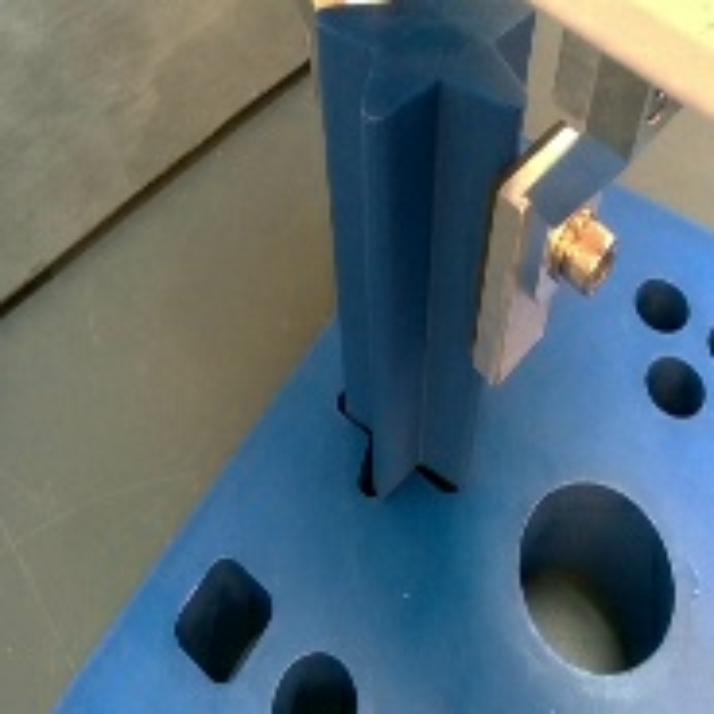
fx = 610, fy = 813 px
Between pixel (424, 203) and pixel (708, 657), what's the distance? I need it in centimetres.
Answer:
approx. 11.8 centimetres
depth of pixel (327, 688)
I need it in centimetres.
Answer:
approx. 18.3 centimetres
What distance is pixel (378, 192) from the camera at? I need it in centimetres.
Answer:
approx. 11.9 centimetres
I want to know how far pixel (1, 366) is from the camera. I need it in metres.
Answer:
approx. 0.288 metres
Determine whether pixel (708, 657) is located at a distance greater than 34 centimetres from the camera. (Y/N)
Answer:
N
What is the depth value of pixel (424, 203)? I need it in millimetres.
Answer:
approx. 126 millimetres
